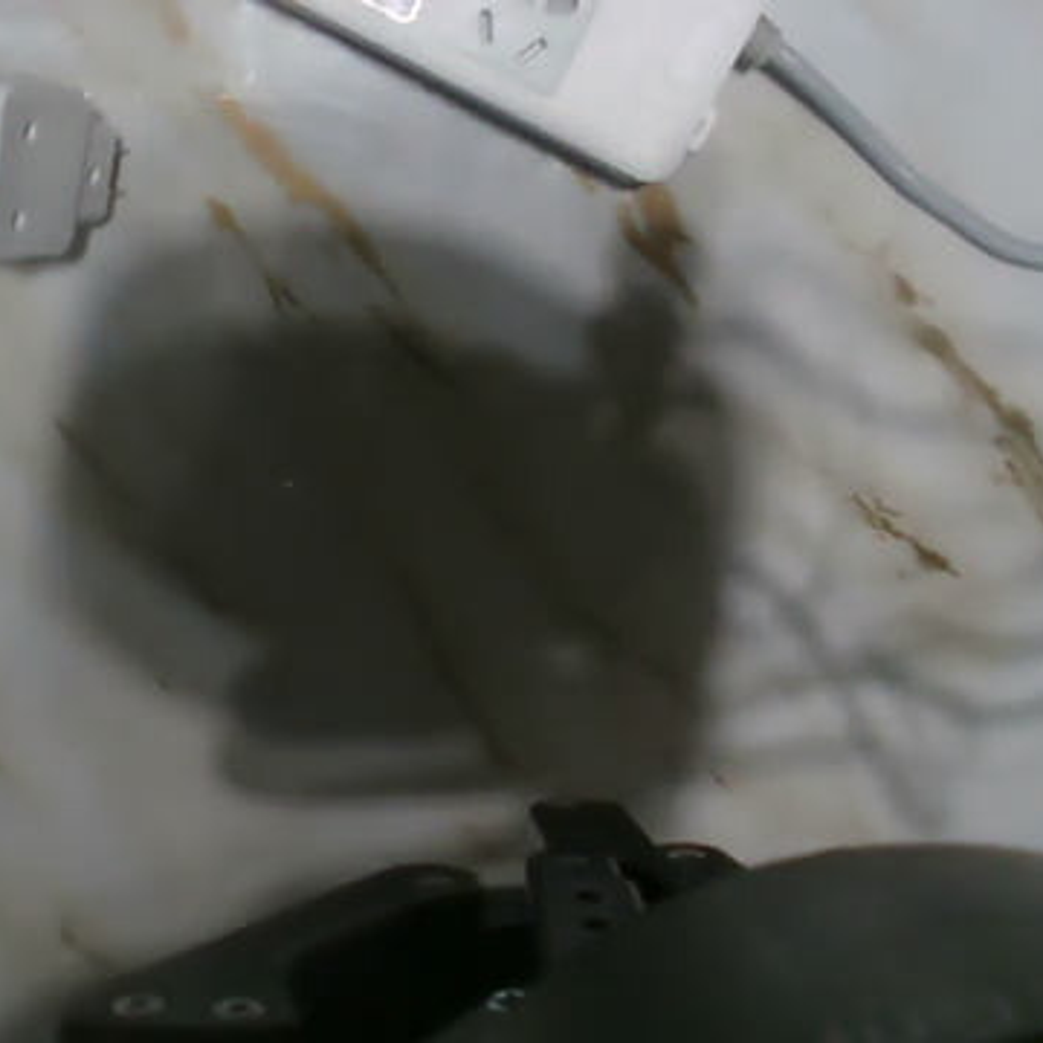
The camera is 15.7 in above the table.
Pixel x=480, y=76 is 1.2 in above the table.
